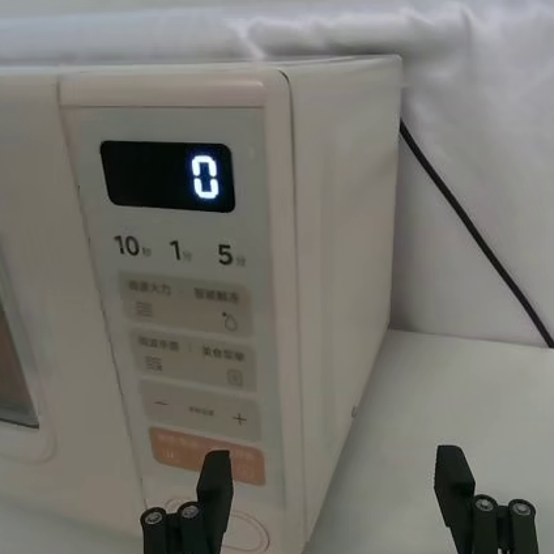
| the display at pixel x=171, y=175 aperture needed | 0.023 m |
